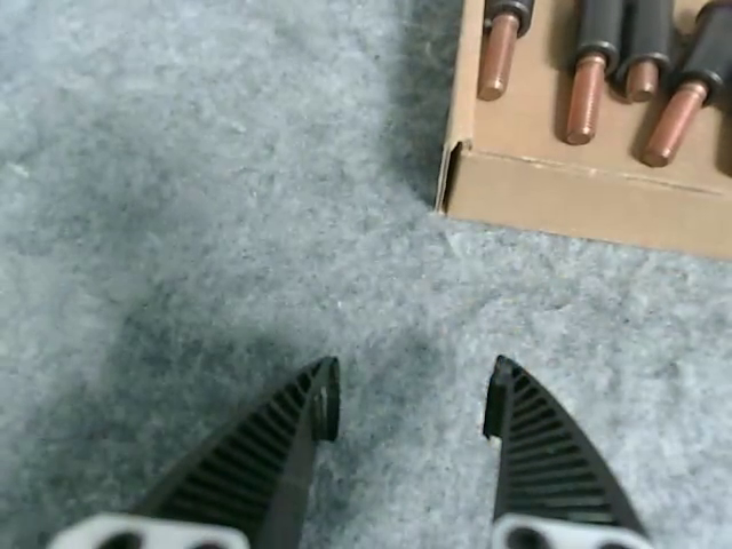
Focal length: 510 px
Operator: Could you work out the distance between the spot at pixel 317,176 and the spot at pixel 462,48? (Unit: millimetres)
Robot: 60 mm
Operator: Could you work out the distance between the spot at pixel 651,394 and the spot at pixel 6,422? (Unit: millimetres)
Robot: 181 mm
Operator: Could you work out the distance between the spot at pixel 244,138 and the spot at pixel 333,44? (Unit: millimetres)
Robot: 52 mm
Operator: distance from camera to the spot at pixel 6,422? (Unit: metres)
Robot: 0.144 m
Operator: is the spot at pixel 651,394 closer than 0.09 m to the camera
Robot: no
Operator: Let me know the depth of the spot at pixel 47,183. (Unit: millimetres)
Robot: 171 mm
